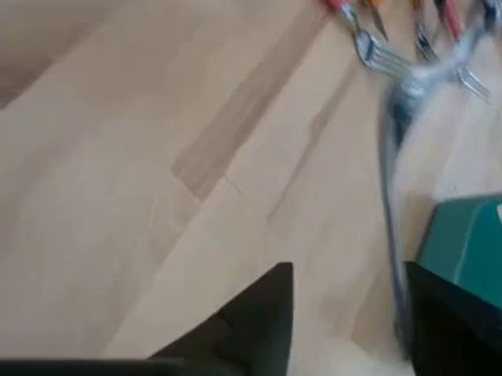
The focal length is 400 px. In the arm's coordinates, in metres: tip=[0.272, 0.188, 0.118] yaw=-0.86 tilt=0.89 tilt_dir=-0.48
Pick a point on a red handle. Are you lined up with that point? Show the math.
Red handle: at (334, 0)
Spot straight below the gripper: (140, 235)
Gap right in the image ~ 0.143 m
Gap up in the image ~ 0.153 m
Image right, in the arm's axes = (cos(yaw), sin(yaw)) = (cos(-0.86), sin(-0.86)) = (0.652, -0.758)
Image up, in the arm's axes = (-sin(yaw), cos(yaw)) = (0.758, 0.652)
Move = gap right * image right + gap up * image up = 0.143 * (0.652, -0.758) + 0.153 * (0.758, 0.652) = (0.209, -0.009) m
Goal = tip + move = (0.272, 0.188) + (0.209, -0.009) = (0.481, 0.179) m
Distance to move = sqrt(0.209**2 + (-0.009)**2) = 0.209 m
Lined up (within 0.02 m)? 0.209 >= 0.02, so no
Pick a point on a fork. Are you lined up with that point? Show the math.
Fork: at (382, 58)
Spot straight below the gripper: (140, 235)
Gap right in the image ~ 0.218 m
Gap up in the image ~ 0.129 m
Image right, in the arm's axes = (cos(yaw), sin(yaw)) = (cos(-0.86), sin(-0.86)) = (0.652, -0.758)
Image up, in the arm's axes = (-sin(yaw), cos(yaw)) = (0.758, 0.652)
Move = gap right * image right + gap up * image up = 0.218 * (0.652, -0.758) + 0.129 * (0.758, 0.652) = (0.240, -0.081) m
Goal = tip + move = (0.272, 0.188) + (0.240, -0.081) = (0.512, 0.107) m
Distance to move = sqrt(0.240**2 + (-0.081)**2) = 0.253 m
Lined up (within 0.02 m)? 0.253 >= 0.02, so no
